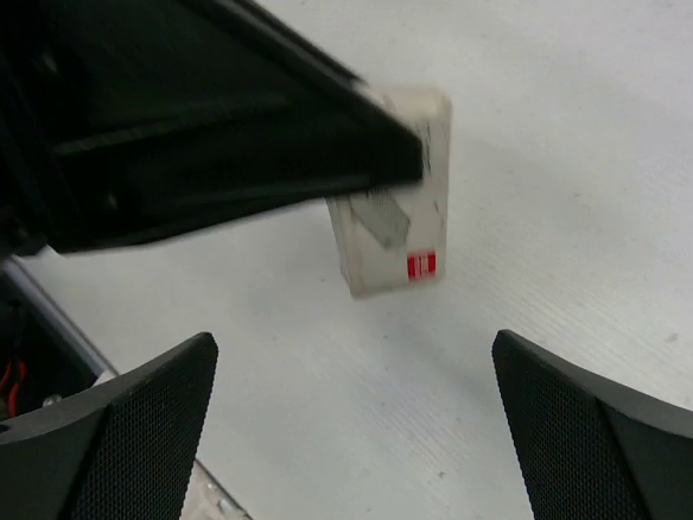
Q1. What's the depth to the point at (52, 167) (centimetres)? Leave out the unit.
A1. 9.9

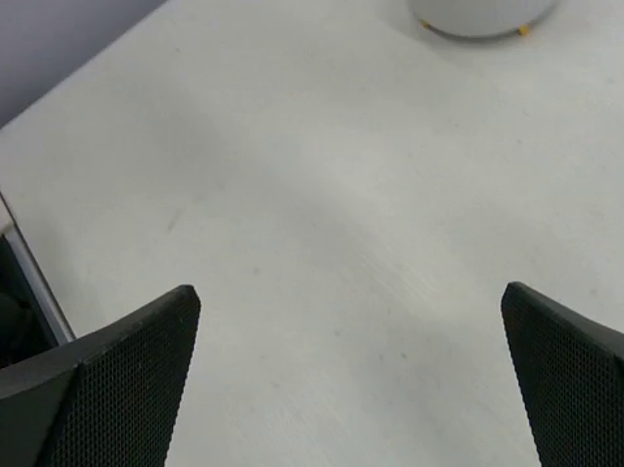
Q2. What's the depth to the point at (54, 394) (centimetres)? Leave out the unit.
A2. 8.3

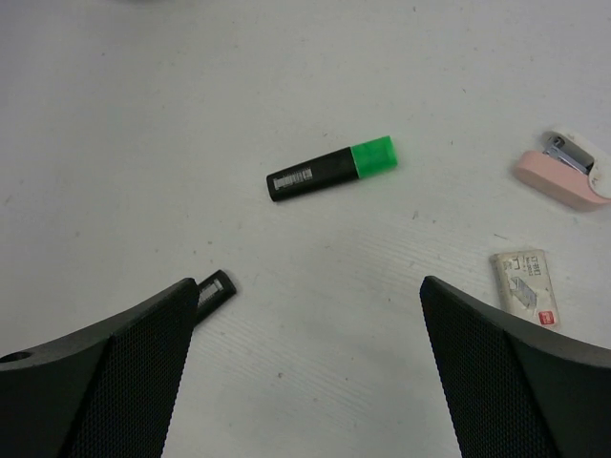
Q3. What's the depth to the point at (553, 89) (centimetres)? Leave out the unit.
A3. 28.8

